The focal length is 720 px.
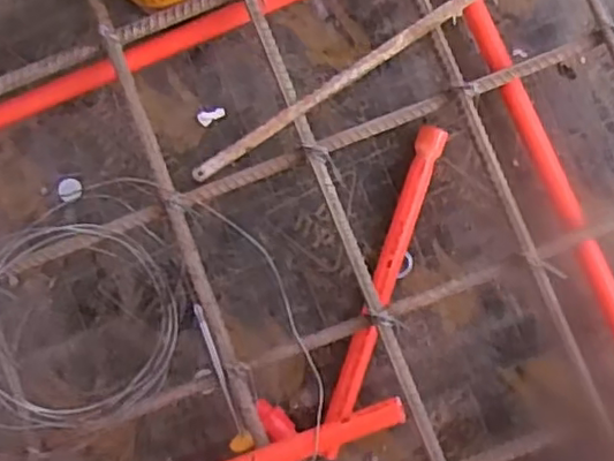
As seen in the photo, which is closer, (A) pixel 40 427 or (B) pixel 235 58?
(A) pixel 40 427

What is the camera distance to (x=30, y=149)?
0.709m

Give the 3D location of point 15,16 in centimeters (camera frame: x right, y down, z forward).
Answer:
(-28.3, -20.9, 71.3)

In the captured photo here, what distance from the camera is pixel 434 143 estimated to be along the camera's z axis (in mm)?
634

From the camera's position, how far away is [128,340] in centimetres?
69.9

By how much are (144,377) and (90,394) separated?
0.286 feet

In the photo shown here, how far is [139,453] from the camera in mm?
686

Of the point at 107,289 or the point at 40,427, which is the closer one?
the point at 40,427

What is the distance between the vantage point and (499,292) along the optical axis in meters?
0.650

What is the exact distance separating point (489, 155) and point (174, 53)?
297mm

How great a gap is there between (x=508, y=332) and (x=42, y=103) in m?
0.507

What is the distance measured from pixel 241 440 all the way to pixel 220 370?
6.2cm

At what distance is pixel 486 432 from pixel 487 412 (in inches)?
0.73

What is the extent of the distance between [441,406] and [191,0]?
16.92 inches

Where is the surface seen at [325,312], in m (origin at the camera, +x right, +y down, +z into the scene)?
(0.018, 0.076, 0.666)

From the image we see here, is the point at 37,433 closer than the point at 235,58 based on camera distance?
Yes

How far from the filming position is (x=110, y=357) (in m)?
0.697

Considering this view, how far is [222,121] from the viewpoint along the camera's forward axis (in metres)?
0.688

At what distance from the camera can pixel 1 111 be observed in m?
0.712

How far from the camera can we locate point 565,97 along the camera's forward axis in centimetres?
63.5

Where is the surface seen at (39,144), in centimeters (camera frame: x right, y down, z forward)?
(-25.9, -8.4, 71.2)
